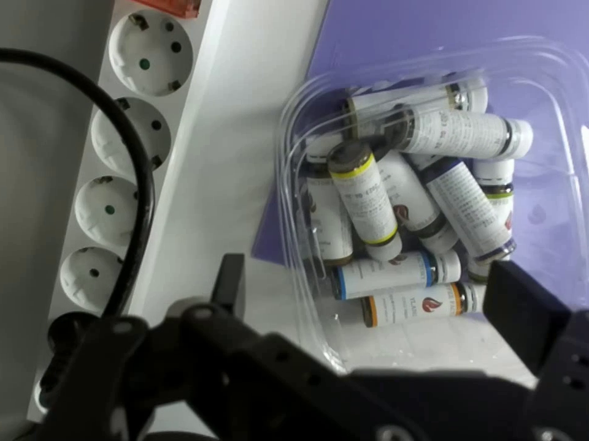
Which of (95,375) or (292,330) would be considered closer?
(95,375)

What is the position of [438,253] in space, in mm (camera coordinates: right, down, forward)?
(88, 20, 277)

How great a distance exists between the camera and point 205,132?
273 mm

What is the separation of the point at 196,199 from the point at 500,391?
0.740 ft

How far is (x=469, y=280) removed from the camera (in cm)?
28.6

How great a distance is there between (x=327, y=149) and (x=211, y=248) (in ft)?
0.333

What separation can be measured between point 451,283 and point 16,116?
284 millimetres

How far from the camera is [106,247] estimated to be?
249mm

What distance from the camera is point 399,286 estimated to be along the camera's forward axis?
278 millimetres

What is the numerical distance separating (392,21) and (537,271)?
0.618 feet

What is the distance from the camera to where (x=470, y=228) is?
256 mm

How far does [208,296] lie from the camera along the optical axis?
12.19 inches

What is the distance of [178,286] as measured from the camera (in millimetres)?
304

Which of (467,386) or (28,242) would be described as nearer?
(467,386)

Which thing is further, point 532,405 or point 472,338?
point 472,338

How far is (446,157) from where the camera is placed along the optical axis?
0.834ft

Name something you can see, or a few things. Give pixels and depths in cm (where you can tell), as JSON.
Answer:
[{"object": "black cable", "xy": [142, 178]}, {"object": "container", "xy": [558, 208], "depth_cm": 29.6}]

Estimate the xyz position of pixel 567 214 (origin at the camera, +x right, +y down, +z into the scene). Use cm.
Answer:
(17.7, -0.4, 29.7)
